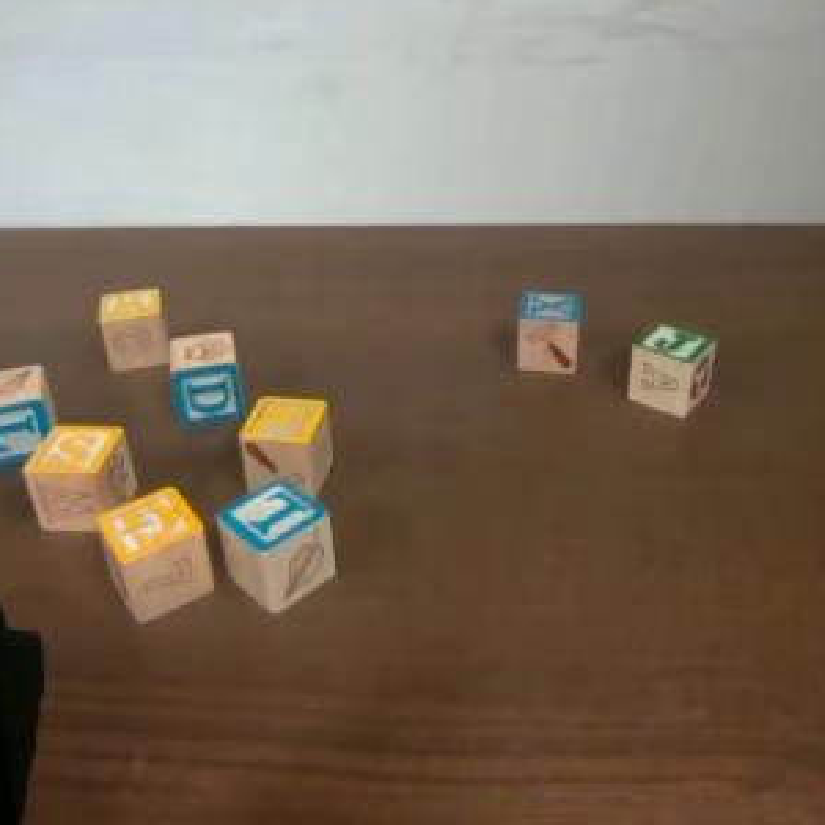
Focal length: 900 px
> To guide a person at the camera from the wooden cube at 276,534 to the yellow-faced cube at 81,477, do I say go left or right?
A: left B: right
A
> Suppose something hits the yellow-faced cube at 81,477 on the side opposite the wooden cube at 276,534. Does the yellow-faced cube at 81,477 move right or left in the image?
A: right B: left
A
